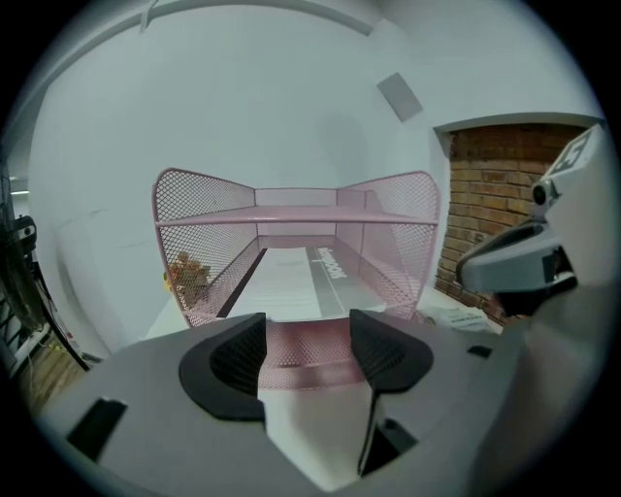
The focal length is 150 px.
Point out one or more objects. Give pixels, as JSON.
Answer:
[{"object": "notebook", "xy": [291, 279]}, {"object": "organizer", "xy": [194, 234]}]

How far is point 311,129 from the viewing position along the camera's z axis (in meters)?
0.443

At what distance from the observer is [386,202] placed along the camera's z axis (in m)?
0.171

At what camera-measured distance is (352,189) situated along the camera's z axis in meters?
0.278

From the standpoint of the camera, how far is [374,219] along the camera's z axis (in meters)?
0.094

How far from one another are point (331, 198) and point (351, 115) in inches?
17.15

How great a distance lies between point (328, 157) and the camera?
19.36 inches

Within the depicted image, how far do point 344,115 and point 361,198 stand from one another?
0.493 meters

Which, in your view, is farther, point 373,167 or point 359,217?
point 373,167

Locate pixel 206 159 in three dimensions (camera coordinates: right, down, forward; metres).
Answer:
(-0.322, -0.268, 0.362)

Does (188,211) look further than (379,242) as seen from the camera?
No

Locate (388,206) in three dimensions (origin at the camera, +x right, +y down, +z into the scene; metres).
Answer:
(0.099, -0.049, 0.166)

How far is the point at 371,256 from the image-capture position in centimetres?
20.8

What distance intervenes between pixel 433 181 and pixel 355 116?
2.032ft

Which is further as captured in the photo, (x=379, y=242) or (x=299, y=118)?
(x=299, y=118)

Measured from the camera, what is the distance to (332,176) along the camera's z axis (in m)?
0.515

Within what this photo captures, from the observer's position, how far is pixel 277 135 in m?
0.415

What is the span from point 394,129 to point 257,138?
0.645 meters
